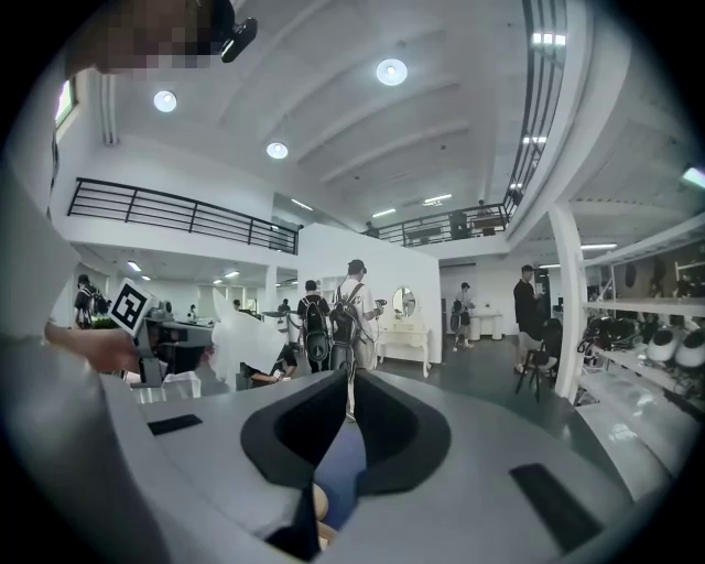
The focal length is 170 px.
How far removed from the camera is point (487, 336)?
13.536ft

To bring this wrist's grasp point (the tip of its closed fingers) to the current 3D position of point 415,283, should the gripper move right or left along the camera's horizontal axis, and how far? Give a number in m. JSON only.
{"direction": "right", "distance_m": 1.237}

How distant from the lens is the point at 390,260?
11.046 ft

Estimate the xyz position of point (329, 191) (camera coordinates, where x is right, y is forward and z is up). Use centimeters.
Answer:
(-92.5, 635.9, 390.2)

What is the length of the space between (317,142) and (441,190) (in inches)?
200.81

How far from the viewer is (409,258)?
10.454 feet

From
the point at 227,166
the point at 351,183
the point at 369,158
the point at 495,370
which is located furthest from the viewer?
the point at 351,183

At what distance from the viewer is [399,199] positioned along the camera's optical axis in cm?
685.2

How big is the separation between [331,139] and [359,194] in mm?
2777

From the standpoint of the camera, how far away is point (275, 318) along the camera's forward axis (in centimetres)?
352.4

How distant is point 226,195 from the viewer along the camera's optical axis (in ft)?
11.679

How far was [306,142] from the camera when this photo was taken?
413.9 cm

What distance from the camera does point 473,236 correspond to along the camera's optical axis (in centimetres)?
409.6

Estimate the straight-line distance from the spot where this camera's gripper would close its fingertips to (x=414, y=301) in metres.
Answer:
3.211

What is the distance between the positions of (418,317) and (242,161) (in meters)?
6.314

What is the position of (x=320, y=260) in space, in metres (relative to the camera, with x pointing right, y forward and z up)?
(-0.857, 4.353, 0.643)

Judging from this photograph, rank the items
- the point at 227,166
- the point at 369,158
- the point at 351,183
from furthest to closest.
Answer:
the point at 351,183 → the point at 369,158 → the point at 227,166

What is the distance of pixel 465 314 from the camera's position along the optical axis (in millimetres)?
4050

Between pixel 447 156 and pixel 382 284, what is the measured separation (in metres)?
5.073

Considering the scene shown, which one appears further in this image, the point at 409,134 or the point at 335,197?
the point at 335,197

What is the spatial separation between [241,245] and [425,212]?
24.321 ft

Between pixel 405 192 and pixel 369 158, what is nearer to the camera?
pixel 369 158

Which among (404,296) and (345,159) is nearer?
(404,296)

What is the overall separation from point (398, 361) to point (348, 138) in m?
6.217

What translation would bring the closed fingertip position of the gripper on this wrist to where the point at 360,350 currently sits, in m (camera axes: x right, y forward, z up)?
(0.096, 1.536, -0.630)

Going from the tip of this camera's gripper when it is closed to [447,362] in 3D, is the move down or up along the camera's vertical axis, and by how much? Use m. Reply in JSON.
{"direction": "down", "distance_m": 1.539}

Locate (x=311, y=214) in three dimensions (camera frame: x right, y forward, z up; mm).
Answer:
(-1706, 6515, 2937)
